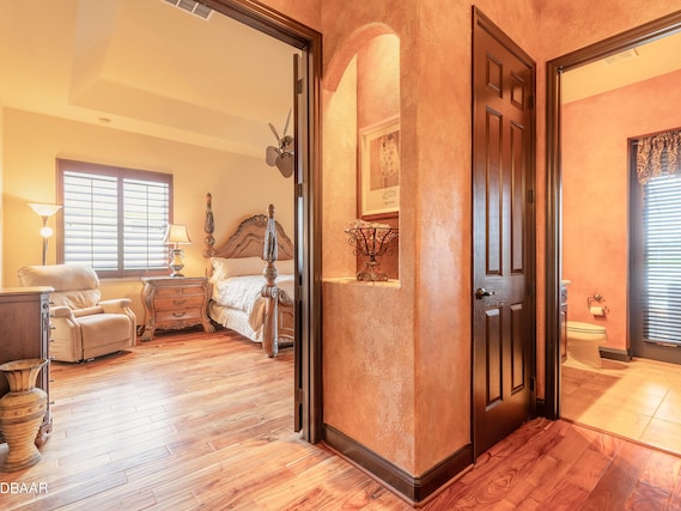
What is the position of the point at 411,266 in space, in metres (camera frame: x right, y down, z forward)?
(0.33, 0.05, 1.62)

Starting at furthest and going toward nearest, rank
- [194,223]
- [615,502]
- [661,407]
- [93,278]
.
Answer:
[194,223]
[93,278]
[661,407]
[615,502]

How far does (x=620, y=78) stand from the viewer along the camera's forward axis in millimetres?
3652

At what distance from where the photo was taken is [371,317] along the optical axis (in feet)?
5.99

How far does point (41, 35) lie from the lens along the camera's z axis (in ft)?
9.16

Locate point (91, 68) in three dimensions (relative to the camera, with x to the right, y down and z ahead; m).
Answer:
(-2.68, -2.01, 3.70)

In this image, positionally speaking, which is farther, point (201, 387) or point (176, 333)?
point (176, 333)

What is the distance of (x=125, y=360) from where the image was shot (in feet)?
12.5

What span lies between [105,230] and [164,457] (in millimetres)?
3922

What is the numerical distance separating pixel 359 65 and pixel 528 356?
229cm

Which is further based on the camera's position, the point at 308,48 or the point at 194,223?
the point at 194,223

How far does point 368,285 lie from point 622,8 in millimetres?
2333

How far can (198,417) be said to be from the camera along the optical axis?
246 centimetres

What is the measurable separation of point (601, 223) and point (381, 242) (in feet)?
11.1

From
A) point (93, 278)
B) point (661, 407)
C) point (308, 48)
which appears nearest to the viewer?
point (308, 48)

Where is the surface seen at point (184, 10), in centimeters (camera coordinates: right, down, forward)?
(-126, -198, 279)

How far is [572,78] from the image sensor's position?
364 centimetres

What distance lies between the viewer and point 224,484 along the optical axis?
1742mm

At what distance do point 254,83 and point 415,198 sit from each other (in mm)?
3523

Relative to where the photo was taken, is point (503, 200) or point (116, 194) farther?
point (116, 194)

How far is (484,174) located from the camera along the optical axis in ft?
6.55

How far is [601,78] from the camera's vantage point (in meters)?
3.65

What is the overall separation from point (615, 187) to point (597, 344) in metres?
1.74
